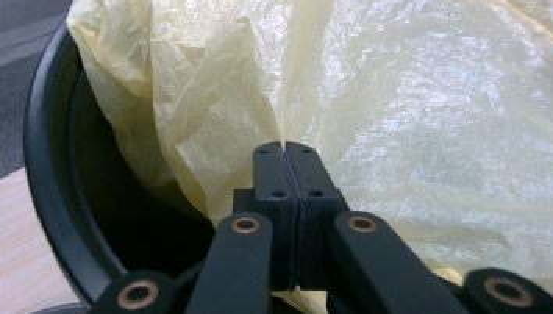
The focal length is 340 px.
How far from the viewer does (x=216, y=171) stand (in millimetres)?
129

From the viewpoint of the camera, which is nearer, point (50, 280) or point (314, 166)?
point (314, 166)

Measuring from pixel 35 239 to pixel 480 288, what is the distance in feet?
1.346

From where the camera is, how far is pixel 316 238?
8.1 cm

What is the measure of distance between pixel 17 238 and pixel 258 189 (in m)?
0.381

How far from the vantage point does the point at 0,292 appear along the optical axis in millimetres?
312

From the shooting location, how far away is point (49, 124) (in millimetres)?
121

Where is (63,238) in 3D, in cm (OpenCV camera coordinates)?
(-6.5, 2.5, 9.9)

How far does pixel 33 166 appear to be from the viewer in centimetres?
10.9

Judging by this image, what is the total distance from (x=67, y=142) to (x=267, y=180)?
0.091 metres

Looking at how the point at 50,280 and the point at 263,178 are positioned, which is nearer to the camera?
the point at 263,178

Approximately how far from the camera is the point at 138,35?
146 millimetres

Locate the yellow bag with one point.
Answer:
[408,78]

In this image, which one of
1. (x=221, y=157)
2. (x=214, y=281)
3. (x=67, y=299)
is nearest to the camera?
(x=214, y=281)

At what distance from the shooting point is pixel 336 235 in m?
0.070

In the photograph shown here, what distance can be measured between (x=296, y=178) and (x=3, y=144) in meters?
1.352

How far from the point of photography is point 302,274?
0.083 m

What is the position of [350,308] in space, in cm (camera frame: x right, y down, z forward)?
(1.5, 3.0, 6.9)
